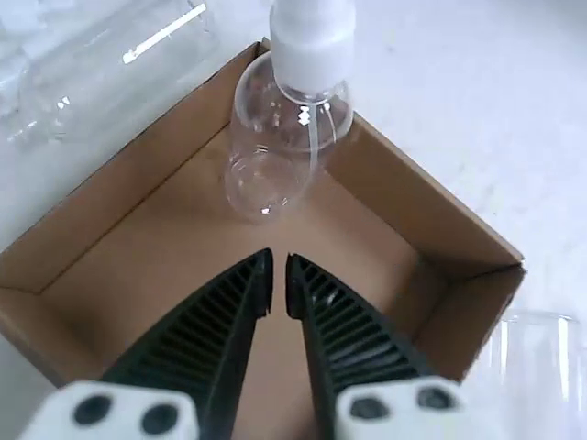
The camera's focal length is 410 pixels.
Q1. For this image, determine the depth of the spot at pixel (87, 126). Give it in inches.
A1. 8.9 inches

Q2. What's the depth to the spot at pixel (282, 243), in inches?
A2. 8.9 inches

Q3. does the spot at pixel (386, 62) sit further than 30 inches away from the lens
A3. no

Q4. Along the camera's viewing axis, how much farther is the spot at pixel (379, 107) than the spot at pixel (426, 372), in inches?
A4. 7.3 inches

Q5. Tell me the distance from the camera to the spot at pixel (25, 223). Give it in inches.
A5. 7.9 inches

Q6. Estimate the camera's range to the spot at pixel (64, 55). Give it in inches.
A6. 9.3 inches

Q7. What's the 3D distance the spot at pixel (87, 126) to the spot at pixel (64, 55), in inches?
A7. 1.9 inches

